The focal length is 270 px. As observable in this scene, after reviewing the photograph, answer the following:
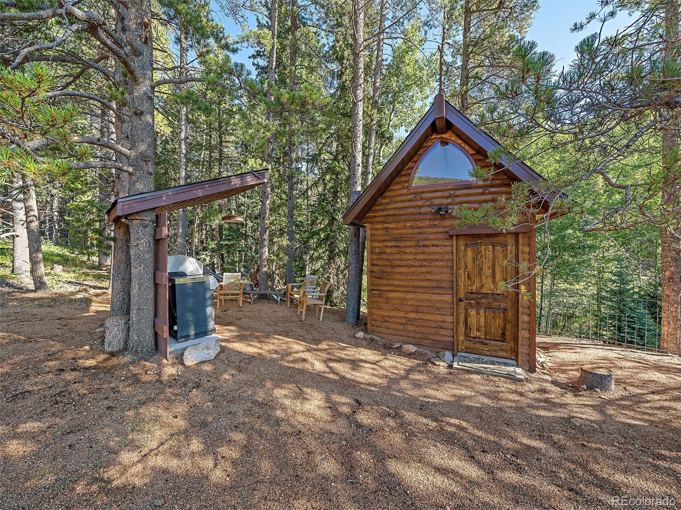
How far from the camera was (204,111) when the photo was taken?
4.48 meters

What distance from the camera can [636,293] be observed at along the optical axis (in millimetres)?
8594

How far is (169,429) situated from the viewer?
283 centimetres

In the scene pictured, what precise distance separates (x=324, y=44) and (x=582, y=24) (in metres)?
11.9

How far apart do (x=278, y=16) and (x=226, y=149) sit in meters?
9.20

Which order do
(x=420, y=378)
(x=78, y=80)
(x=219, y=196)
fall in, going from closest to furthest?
(x=420, y=378)
(x=219, y=196)
(x=78, y=80)

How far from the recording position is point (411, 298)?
570 centimetres

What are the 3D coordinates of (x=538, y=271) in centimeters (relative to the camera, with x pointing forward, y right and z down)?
(309, 226, 19)

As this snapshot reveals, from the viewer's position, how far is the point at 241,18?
23.3ft

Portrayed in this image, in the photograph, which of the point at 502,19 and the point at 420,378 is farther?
the point at 502,19

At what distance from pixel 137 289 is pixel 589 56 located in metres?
5.96

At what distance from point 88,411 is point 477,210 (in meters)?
5.34

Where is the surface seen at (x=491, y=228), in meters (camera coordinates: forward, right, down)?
(4.90, 2.73, -0.48)

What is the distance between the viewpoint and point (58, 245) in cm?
1908

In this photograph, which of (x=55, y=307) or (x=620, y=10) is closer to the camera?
(x=620, y=10)

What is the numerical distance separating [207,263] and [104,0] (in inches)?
500

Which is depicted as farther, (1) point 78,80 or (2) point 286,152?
(2) point 286,152

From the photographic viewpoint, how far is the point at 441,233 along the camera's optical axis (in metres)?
5.40

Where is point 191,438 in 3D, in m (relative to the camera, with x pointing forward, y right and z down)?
(2.72, -1.50, 1.85)

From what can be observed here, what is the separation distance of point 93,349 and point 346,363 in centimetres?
408

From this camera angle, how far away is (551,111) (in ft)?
8.30

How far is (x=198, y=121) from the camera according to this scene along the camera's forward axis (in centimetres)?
667

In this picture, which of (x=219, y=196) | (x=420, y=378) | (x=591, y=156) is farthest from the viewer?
(x=219, y=196)
